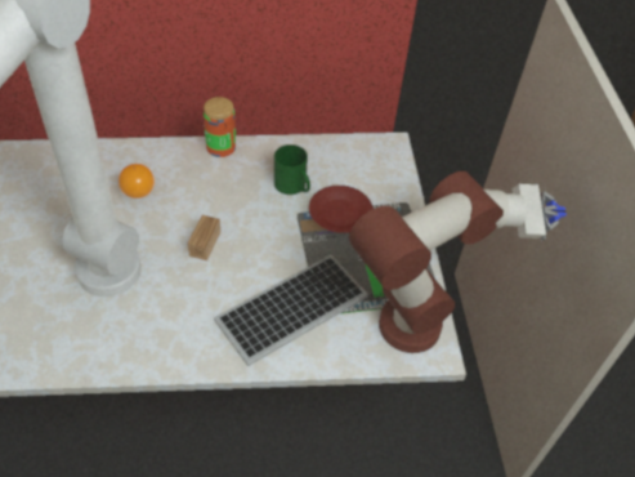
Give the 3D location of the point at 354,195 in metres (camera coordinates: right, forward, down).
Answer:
(0.087, 1.699, -0.102)

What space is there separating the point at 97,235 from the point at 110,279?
0.134 m

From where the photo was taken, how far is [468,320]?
2256 mm

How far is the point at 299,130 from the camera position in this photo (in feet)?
6.809

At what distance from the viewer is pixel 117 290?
4.858ft

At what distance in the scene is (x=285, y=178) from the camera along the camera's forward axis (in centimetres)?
166.8

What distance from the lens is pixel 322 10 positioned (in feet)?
5.846

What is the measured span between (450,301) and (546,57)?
64.6 cm

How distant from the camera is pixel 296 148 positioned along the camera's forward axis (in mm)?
1694

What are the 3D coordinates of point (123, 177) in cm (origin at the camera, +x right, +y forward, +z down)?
(-44.6, 162.4, -14.1)

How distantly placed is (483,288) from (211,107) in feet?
3.124

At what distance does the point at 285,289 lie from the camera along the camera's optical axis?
1.509m

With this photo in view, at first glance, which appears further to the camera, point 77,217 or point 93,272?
point 93,272

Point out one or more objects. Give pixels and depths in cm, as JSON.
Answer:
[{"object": "mug", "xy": [291, 175], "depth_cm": 165.9}, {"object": "block", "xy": [204, 237], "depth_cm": 154.9}, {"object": "jar", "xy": [219, 126], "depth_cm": 169.4}, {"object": "keyboard", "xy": [289, 310], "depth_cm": 147.3}]

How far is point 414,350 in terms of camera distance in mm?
1430

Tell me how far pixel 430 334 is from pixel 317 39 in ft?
2.757
